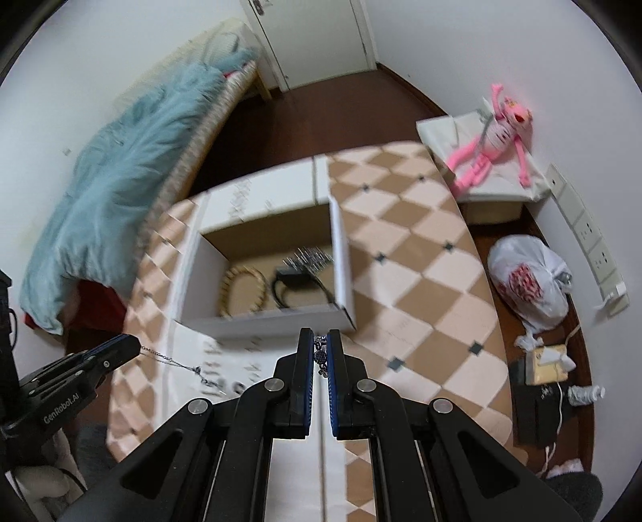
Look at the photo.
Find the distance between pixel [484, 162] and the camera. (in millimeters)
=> About 593 millimeters from the camera.
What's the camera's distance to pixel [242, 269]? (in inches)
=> 12.6 inches, roughly.
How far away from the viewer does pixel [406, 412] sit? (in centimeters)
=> Approximately 6.9 centimeters.
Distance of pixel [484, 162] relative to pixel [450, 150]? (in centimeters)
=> I get 12.6 centimeters.
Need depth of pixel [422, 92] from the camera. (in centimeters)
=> The camera is 112.9 centimeters from pixel [422, 92].
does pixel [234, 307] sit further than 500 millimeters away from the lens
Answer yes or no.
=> no
